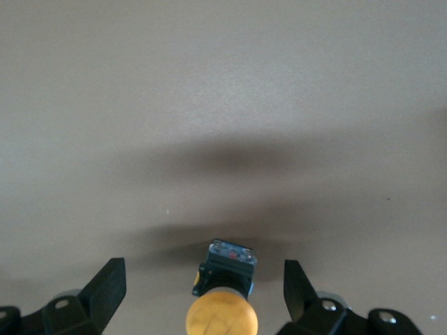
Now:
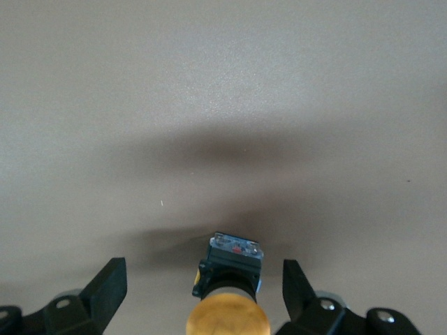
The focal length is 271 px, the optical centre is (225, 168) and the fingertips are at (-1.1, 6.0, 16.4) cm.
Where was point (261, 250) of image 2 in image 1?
[255, 257]
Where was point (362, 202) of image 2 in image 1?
[356, 208]
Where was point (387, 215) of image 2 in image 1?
[380, 221]
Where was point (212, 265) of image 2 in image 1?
[210, 268]
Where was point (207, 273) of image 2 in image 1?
[205, 275]
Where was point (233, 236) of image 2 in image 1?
[230, 243]
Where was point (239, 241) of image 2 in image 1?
[235, 248]
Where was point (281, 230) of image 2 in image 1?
[278, 234]
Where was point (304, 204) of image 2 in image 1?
[300, 210]
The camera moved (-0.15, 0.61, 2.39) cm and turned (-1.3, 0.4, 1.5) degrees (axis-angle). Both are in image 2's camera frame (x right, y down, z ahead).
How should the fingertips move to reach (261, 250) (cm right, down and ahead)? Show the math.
Match in image 1: (255, 257)
Lens distortion: small
Corrected for the turn = (255, 257) rotated by (1.3, -0.4, -1.5) degrees = (255, 249)
Parallax in x = 255 - 261 = -6 px, too small to triangulate
Depth by eye ≈ 18.2 cm
Right of the camera = (x - centre x) * depth / focal length = (261 - 225) * 18.2 / 271 = 2.4 cm
Down from the camera = (y - centre y) * depth / focal length = (250 - 168) * 18.2 / 271 = 5.5 cm
From the fingertips = (right, down, depth) - fingertips = (2.4, 5.5, 18.2) - (-1.1, 6.0, 16.4) = (3.5, -0.5, 1.8) cm
Between the fingers? no
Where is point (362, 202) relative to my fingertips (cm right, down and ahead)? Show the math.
Match in image 1: (356, 208)
Lens distortion: small
Corrected for the turn = (356, 208) rotated by (1.3, -0.4, -1.5) degrees = (354, 198)
Parallax in x = 354 - 362 = -8 px, too small to triangulate
Depth by eye ≈ 18.7 cm
Right of the camera ≈ 9.6 cm
Down from the camera ≈ 2.3 cm
From the fingertips = (right, down, depth) - fingertips = (9.6, 2.3, 18.7) - (-1.1, 6.0, 16.4) = (10.7, -3.7, 2.3) cm
Between the fingers? no
